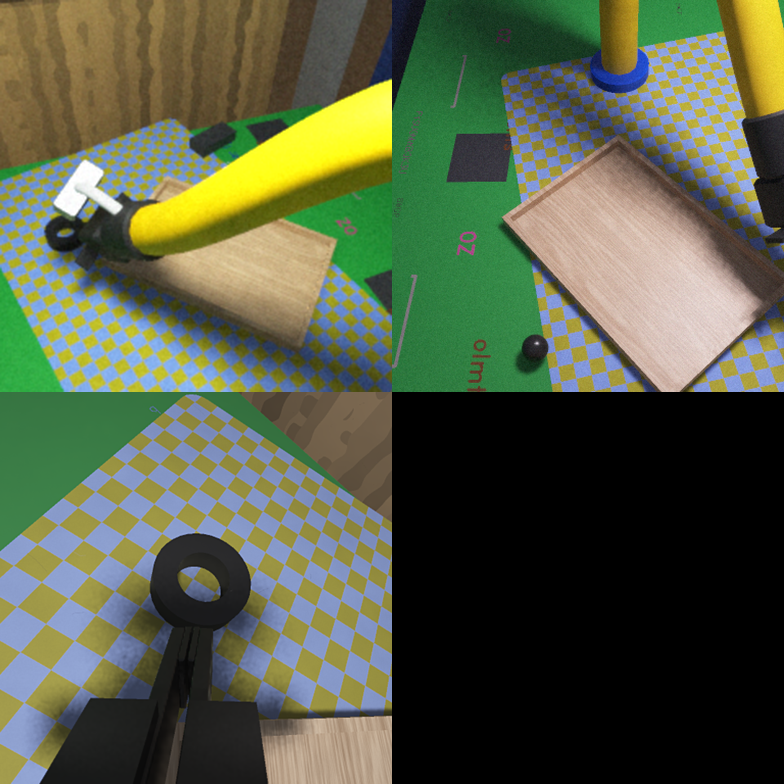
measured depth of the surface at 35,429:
20.5 cm
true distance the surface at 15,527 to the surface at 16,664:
7.9 cm
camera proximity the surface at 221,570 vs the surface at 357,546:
The surface at 221,570
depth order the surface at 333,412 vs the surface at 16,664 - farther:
The surface at 333,412
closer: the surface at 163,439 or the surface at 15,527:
The surface at 15,527
